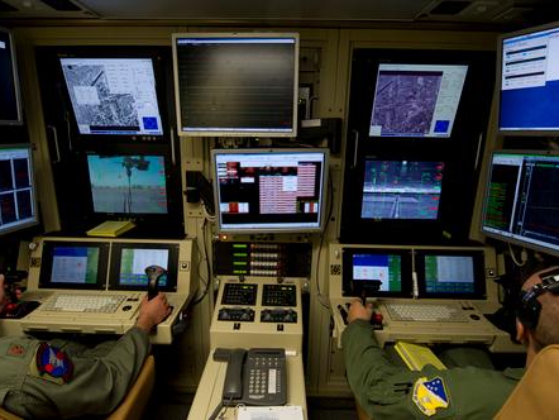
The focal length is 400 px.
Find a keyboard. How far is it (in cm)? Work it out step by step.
Position in the image: (84, 304)
Edge pixels: (44, 305), (122, 302)
Size in the image = √((122 − 44)² + (305 − 302)²) = 78 px
Real size ≈ 23.9 cm
Distance from the camera = focal length × real size / size in the image = 400 × 23.9 / 78 = 122.6 cm
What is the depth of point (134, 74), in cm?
130.0
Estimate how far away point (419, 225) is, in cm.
143.8
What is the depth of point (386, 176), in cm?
137.5
